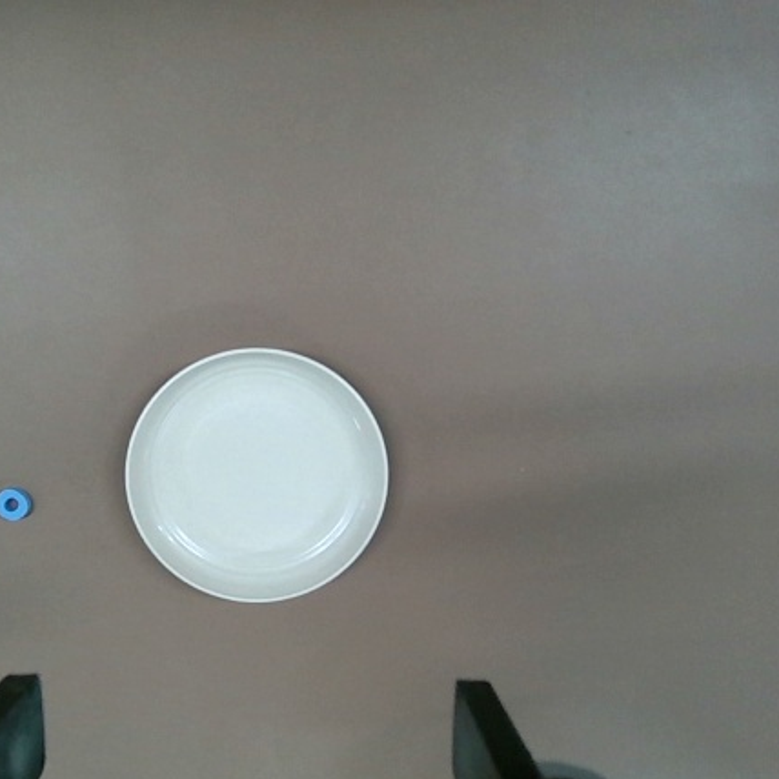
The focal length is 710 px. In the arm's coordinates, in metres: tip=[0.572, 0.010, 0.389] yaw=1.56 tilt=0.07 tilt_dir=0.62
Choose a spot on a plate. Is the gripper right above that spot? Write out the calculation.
Plate: pixel (257, 468)
Going straight down, the gripper lands at: (262, 432)
Gap right in the picture ≈ -0.005 m
Gap up in the picture ≈ -0.029 m
Picture right, in the arm's axes = (cos(yaw), sin(yaw)) = (cos(1.56), sin(1.56)) = (0.011, 1.000)
Picture up, in the arm's axes = (-sin(yaw), cos(yaw)) = (-1.000, 0.011)
Move = gap right × picture right + gap up × picture up = -0.005 × (0.011, 1.000) + (-0.029) × (-1.000, 0.011) = (0.029, -0.005) m
Target = tip + move = (0.572, 0.010) + (0.029, -0.005) = (0.601, 0.005) m
Length of the move = √(0.029² + (-0.005)²) = 0.029 m
Lined up (within 0.02 m)? 0.029 ≥ 0.02, so no
